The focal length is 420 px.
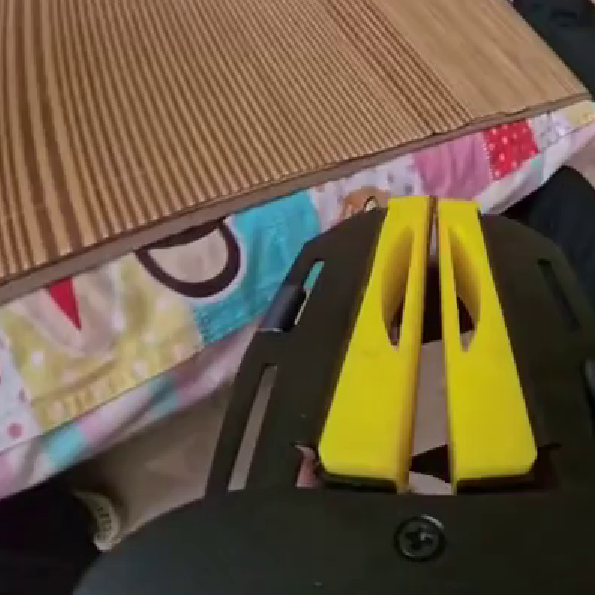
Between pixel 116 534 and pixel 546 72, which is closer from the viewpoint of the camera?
pixel 546 72

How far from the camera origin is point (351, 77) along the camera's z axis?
347 millimetres

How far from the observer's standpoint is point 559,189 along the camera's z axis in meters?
0.41

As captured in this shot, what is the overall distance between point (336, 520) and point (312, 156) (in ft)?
0.92

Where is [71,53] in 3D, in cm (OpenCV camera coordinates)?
(-18.9, -16.9, 27.9)

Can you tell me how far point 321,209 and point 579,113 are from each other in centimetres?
43.5

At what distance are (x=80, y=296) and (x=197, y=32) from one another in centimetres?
23.5

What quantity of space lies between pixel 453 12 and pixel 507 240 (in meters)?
0.53

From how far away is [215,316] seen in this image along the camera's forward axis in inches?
10.47

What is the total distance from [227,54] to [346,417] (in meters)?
0.34

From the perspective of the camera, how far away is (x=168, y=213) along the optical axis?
10.11 inches

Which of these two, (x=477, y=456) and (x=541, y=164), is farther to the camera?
(x=541, y=164)

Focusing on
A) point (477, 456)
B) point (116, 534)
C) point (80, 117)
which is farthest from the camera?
point (116, 534)

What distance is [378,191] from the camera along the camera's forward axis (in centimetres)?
31.8

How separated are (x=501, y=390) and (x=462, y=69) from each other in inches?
17.84

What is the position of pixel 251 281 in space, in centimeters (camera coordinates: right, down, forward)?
(-3.0, -1.0, 27.6)

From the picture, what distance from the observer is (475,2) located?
0.48 meters

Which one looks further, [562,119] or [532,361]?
[562,119]

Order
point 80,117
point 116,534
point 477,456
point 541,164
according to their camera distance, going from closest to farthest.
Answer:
1. point 477,456
2. point 80,117
3. point 541,164
4. point 116,534

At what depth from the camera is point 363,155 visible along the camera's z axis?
31.8 centimetres

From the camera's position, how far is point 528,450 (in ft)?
0.20

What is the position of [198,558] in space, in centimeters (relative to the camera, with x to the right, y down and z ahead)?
(-1.6, 3.7, 5.6)

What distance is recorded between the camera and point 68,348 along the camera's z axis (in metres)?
0.23
